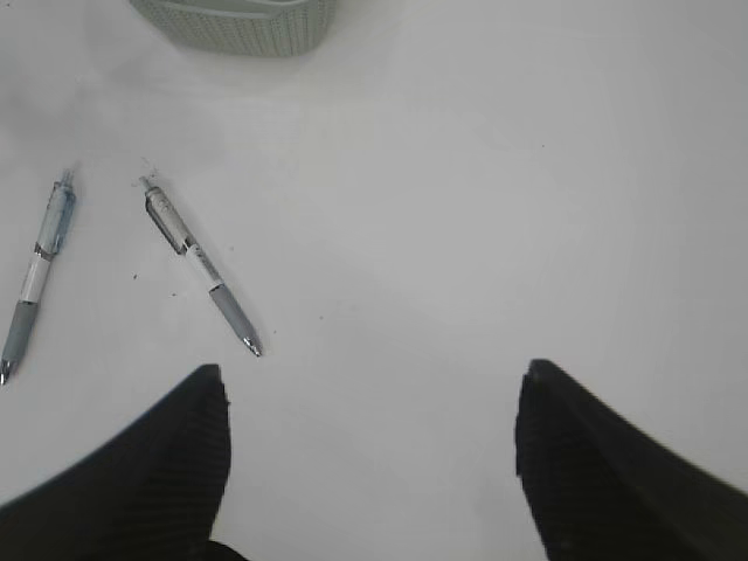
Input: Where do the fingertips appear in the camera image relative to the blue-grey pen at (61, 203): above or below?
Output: In the camera image, the fingertips are below the blue-grey pen at (61, 203).
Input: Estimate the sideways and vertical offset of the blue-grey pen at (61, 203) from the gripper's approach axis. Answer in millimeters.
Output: Move the gripper 208 mm left and 58 mm down.
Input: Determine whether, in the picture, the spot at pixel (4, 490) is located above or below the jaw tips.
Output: The spot at pixel (4, 490) appears below the jaw tips in the picture.
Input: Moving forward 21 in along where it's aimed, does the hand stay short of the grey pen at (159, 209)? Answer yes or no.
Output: No.
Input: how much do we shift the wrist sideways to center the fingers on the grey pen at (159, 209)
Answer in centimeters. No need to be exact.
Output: Approximately 14 cm left.
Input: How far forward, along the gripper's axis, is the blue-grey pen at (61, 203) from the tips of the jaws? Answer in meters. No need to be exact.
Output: Estimated 0.29 m.
